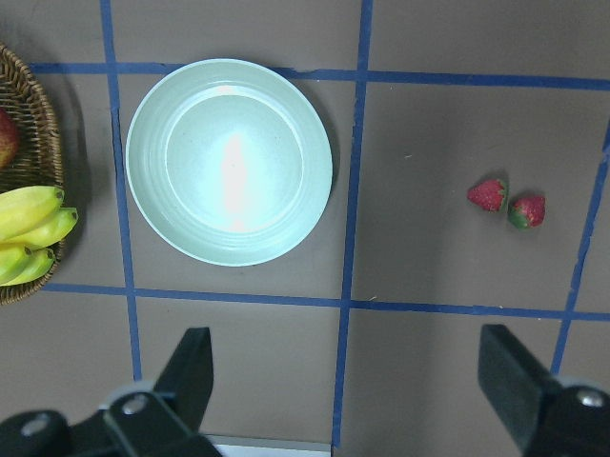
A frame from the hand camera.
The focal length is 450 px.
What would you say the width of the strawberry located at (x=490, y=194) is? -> 1.4 inches
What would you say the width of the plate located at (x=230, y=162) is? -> 7.7 inches
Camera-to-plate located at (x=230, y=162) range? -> 17.3 inches
